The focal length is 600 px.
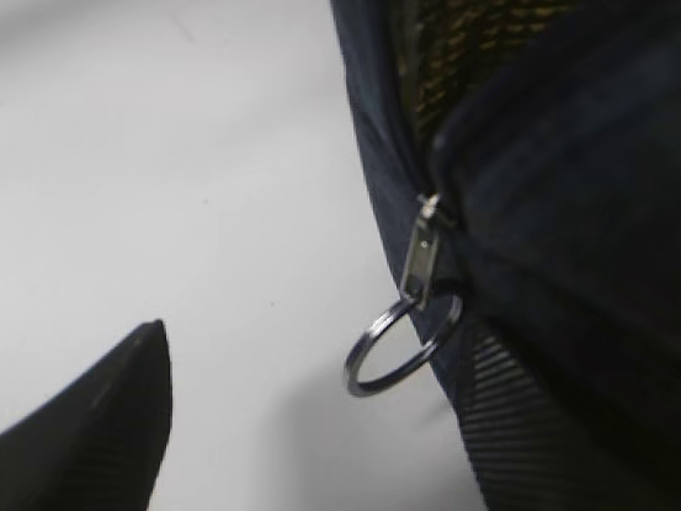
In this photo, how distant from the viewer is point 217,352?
193 millimetres

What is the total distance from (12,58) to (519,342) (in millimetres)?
317

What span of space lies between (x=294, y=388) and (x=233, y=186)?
89 millimetres

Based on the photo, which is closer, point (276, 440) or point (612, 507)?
point (612, 507)

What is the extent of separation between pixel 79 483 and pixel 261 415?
103mm

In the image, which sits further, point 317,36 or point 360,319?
point 317,36

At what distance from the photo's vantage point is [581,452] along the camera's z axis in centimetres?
7.7

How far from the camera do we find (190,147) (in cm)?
25.2

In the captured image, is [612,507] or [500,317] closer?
[612,507]

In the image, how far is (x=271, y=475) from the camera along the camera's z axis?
0.168 m

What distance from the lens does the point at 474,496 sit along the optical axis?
0.516ft

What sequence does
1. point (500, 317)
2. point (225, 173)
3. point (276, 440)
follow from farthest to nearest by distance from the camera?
point (225, 173) > point (276, 440) > point (500, 317)

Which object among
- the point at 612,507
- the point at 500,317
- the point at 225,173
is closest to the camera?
the point at 612,507

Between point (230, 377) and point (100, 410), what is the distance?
4.09 inches

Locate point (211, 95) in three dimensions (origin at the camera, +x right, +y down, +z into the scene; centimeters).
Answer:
(-5.9, -7.3, 26.9)

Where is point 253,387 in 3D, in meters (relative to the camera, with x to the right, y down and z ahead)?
(-0.026, 0.040, 0.184)

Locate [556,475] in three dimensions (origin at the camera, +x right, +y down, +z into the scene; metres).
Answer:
(0.029, 0.029, 0.084)

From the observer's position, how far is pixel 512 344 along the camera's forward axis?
105mm

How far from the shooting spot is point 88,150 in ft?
0.859

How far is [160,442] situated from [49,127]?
214 millimetres

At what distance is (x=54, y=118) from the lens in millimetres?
279

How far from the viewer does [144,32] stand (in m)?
0.308

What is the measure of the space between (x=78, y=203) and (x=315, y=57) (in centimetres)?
12.1
